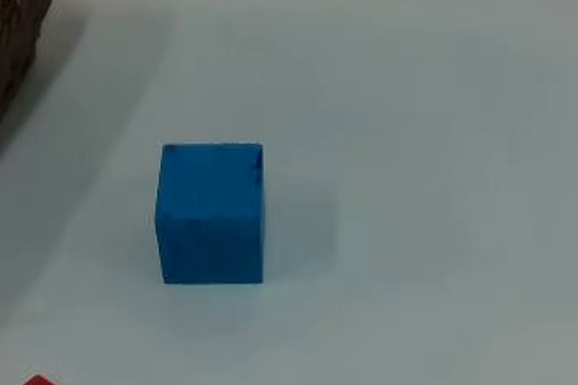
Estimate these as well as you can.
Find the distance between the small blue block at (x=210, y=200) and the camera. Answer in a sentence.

The camera is 475 mm from the small blue block at (x=210, y=200).

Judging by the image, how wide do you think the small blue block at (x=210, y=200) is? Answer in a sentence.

It's about 49 mm across.

